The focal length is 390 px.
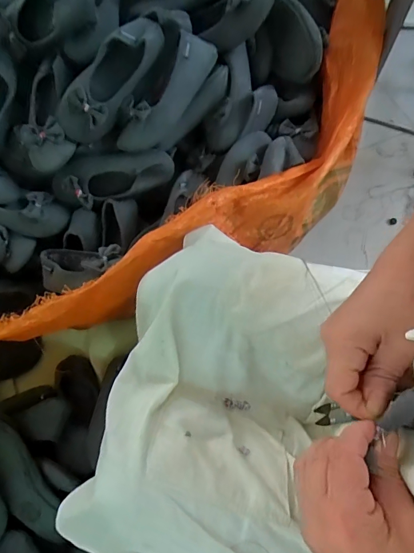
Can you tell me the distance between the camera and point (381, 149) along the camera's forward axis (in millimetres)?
1075

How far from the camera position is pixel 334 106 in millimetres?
744

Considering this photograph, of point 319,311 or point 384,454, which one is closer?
point 384,454

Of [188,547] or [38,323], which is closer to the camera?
[188,547]

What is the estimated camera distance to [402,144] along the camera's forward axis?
3.543 ft

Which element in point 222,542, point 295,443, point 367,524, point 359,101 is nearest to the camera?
point 367,524

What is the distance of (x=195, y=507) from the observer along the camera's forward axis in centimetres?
37.2

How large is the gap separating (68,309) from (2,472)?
0.32 m

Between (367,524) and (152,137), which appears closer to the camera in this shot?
(367,524)

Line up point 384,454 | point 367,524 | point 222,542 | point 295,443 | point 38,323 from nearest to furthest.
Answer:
point 367,524 → point 384,454 → point 222,542 → point 295,443 → point 38,323

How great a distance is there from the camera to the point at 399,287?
0.957ft

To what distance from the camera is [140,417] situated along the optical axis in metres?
0.46

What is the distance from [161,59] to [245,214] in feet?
1.06

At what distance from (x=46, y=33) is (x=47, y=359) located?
0.66 metres

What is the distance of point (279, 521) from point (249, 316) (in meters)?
0.20

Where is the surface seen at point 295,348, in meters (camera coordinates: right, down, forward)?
(0.100, 0.082, 0.443)

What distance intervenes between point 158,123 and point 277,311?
0.50m

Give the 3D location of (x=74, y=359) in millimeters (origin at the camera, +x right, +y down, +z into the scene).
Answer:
(-286, 178, 840)

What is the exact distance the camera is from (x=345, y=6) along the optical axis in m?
0.78

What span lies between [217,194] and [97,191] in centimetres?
29.0

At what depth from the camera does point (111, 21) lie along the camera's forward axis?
2.489ft

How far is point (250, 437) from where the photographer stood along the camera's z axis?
441 millimetres

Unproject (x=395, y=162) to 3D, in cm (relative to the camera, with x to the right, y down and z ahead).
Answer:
(51.8, -31.2, 107.2)
